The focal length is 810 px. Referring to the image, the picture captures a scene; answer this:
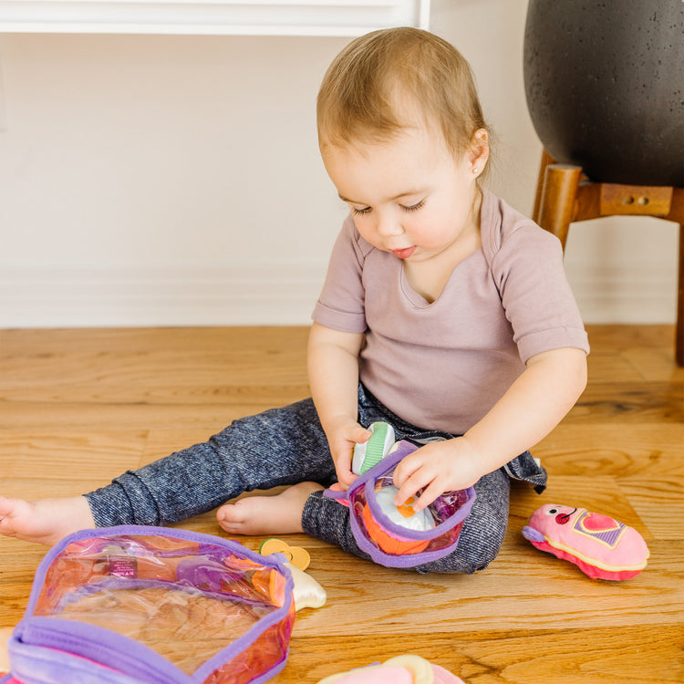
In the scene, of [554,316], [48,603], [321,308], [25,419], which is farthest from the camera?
[25,419]

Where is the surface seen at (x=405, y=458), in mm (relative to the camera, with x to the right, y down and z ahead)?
(59, 109, 757)

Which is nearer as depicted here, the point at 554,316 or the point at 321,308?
the point at 554,316

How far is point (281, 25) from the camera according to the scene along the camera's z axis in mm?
1035

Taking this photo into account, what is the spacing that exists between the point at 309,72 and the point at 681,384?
824 millimetres

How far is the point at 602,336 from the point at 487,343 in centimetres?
71

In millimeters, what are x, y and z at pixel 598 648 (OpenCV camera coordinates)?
(239, 286, 755)

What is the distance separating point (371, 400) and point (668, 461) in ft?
1.40

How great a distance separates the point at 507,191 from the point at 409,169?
30.0 inches

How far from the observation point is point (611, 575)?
0.84m

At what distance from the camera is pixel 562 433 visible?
1.17m

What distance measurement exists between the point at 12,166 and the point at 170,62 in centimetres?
34

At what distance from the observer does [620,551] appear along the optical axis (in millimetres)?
835

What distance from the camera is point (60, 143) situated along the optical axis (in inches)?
56.2

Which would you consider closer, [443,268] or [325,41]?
[443,268]

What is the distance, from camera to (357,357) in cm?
101

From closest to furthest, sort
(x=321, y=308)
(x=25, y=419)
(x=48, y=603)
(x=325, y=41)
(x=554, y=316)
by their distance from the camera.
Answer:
(x=48, y=603) → (x=554, y=316) → (x=321, y=308) → (x=25, y=419) → (x=325, y=41)

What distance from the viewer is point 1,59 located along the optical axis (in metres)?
1.38

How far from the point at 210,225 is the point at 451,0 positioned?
0.58 meters

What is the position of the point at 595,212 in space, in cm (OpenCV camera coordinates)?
(35, -18, 111)

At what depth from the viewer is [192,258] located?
5.00 ft

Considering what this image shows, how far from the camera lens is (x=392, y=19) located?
1041 mm

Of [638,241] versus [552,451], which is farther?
[638,241]
